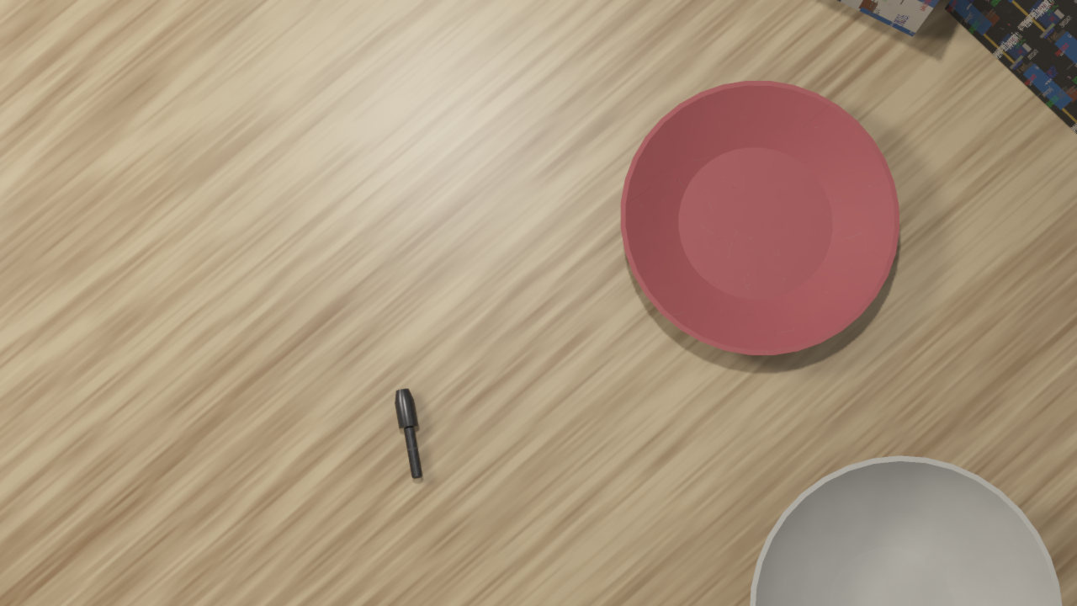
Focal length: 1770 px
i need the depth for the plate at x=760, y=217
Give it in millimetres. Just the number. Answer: 1040
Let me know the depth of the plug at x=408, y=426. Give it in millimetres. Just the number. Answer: 1017
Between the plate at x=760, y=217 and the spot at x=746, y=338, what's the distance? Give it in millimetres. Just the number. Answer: 76
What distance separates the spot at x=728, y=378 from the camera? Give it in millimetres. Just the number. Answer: 1031
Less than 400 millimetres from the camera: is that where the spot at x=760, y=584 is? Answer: nope
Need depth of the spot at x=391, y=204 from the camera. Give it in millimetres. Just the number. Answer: 1045
